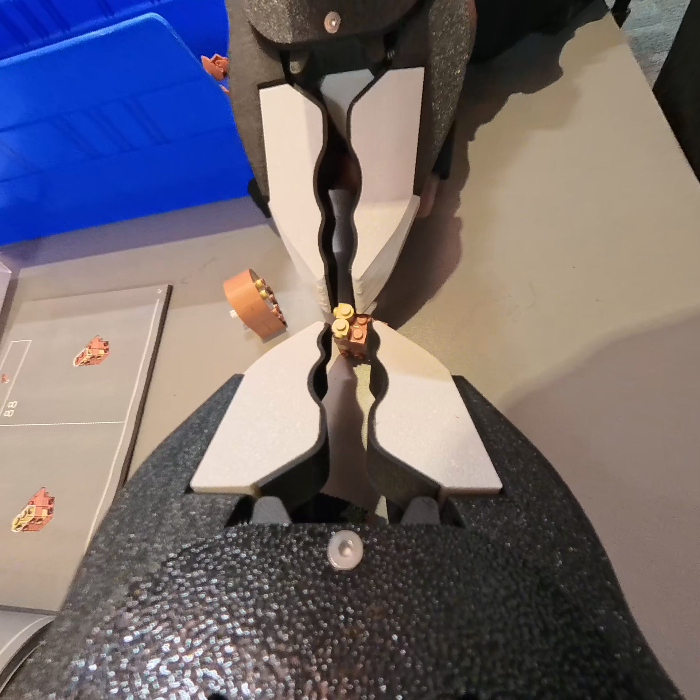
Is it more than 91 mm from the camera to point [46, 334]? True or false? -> True
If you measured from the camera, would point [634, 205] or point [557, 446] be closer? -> Point [557, 446]
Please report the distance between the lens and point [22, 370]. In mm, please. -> Approximately 202 mm
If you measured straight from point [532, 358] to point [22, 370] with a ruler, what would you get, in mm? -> Approximately 322 mm
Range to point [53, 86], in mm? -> Approximately 147 mm
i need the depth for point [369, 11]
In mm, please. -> Approximately 101 mm
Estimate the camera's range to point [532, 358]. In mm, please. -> Approximately 147 mm
